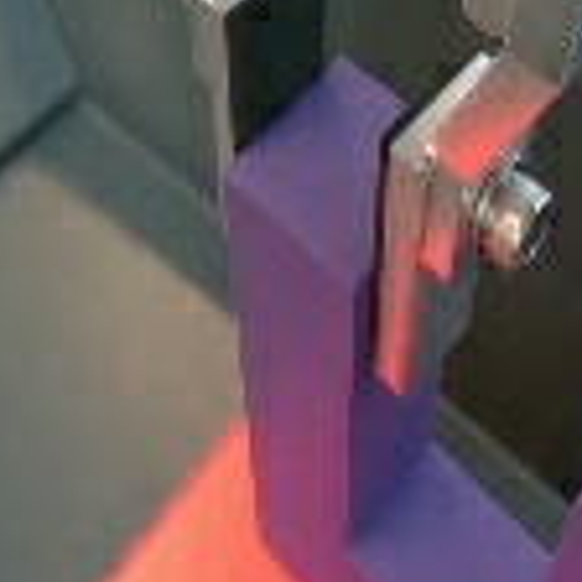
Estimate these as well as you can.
1. At what distance from the camera does point 501,137 appear? Answer in a sentence.
That's 111 millimeters.
2. Tell me: point 44,49 or point 75,543, which is nearer the camera? Answer in a sentence.
The closer one is point 75,543.
3. point 553,23 further from lens than point 179,215
No
4. Calculate the distance from point 75,543 to point 106,361. Answer in a sentence.
That's roughly 70 millimeters.
5. What's the distance to point 179,116 from the camera position? Answer in a sentence.
The depth is 409 millimeters.
6. How far away does point 106,361 sit from the point where this was shot? Tell me briefly.
370 millimeters or so.
7. I need the actual distance from point 553,23 to point 44,49, not the on-screen one. Tell me briefly.
approx 396 millimeters
